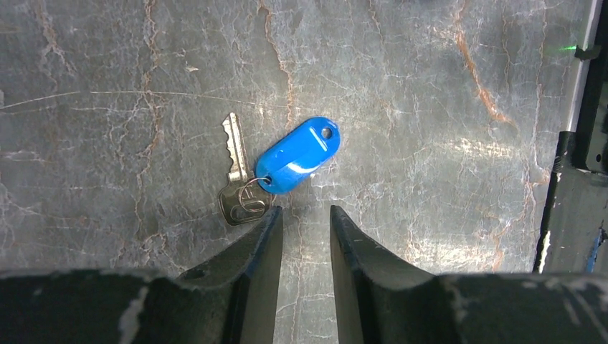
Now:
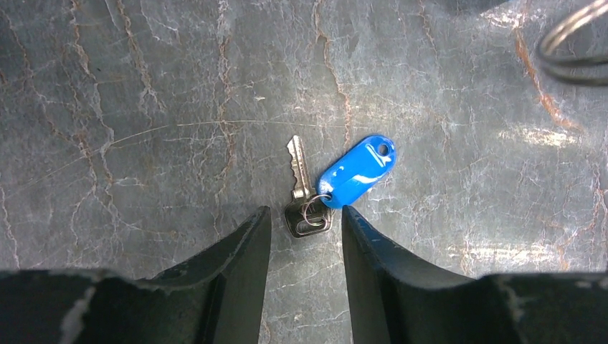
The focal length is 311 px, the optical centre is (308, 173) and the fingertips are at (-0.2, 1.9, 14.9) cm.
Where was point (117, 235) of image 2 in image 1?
[6, 221]
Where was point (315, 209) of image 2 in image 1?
[252, 193]
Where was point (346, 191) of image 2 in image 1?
[287, 176]
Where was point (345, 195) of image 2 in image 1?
[286, 179]
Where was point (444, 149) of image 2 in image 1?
[389, 136]
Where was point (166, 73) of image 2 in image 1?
[77, 30]
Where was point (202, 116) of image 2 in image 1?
[122, 84]
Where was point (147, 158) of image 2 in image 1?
[50, 129]
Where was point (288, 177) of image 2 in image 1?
[224, 158]
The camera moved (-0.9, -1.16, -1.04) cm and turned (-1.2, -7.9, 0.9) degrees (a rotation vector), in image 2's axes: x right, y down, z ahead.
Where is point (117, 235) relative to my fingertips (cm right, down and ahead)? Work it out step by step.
Match in image 1: (6, 221)
Lens distortion: small
Corrected for the turn = (6, 221) rotated by (1.2, 7.9, -0.9) degrees = (81, 213)
Parallax in x = 81 - 117 = -36 px
Pixels from centre = 81 - 308 = -227 px
Depth = (focal length * move right - pixels from centre * move ahead) / parallax = (311 * (-0.9) - (-227) * (-1.04)) / (-36) = (-279.9 - 236.08) / (-36) = -515.98 / (-36) = 14.3 cm
Right of the camera = (x - centre x) * depth / focal length = (117 - 308) * 14.3 / 311 = -8.8 cm
Down from the camera = (y - centre y) * depth / focal length = (235 - 173) * 14.3 / 311 = 2.9 cm
Offset = (right, down, depth) - fingertips = (-8.8, 2.9, 14.3) - (-0.2, 1.9, 14.9) = (-8.6, 1.0, -0.6) cm
Between the fingers? no
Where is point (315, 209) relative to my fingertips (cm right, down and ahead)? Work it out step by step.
Match in image 1: (252, 193)
Lens distortion: small
Corrected for the turn = (252, 193) rotated by (1.2, 7.9, -0.9) degrees = (296, 187)
Parallax in y = 187 - 209 = -22 px
Pixels from centre = 187 - 173 = 14 px
Depth = (focal length * move down - pixels from centre * move ahead) / parallax = (311 * (-1.16) - 14 * (-1.04)) / (-22) = (-360.76 - (-14.56)) / (-22) = -346.2 / (-22) = 15.7 cm
Right of the camera = (x - centre x) * depth / focal length = (315 - 308) * 15.7 / 311 = 0.4 cm
Down from the camera = (y - centre y) * depth / focal length = (209 - 173) * 15.7 / 311 = 1.8 cm
Offset = (right, down, depth) - fingertips = (0.4, 1.8, 15.7) - (-0.2, 1.9, 14.9) = (0.6, -0.1, 0.8) cm
Between the fingers? maybe
